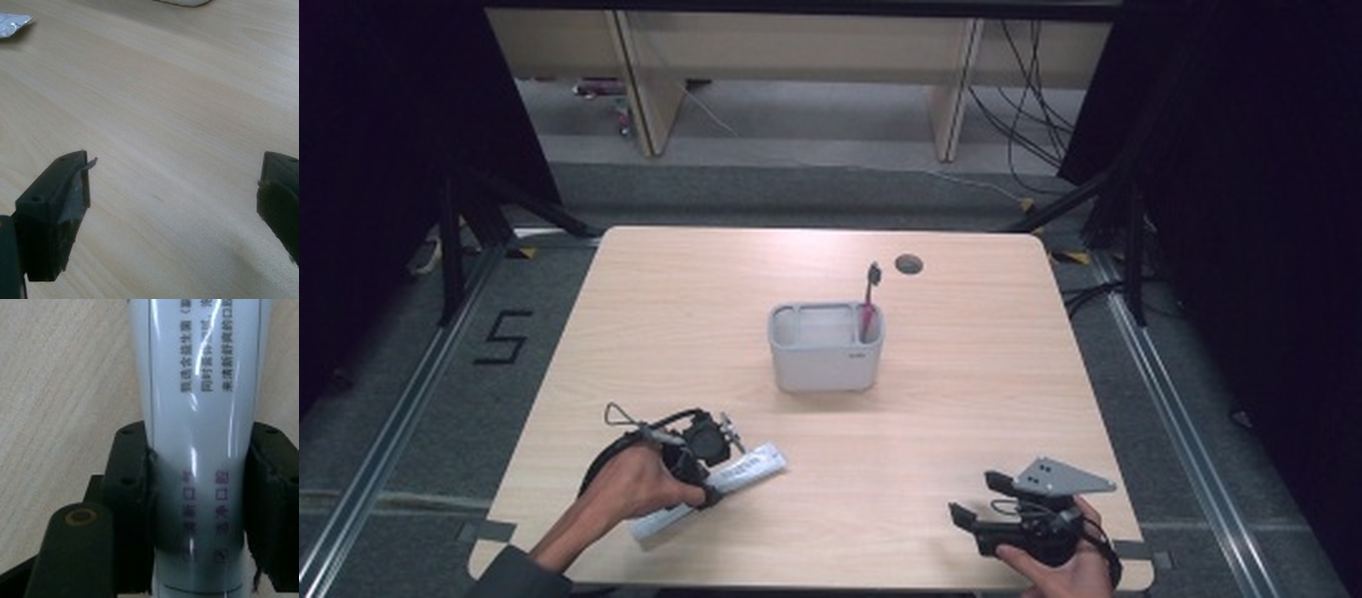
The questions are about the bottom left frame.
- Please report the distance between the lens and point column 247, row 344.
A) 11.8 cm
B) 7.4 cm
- B)
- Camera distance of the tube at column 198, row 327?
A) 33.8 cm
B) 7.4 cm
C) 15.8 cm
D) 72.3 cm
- B)
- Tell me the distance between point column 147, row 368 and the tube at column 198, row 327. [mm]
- 13 mm
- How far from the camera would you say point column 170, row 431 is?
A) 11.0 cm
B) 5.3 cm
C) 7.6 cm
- C)
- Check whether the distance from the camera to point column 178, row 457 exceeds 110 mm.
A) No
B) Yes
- A)
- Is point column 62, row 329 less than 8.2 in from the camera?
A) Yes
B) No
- A)
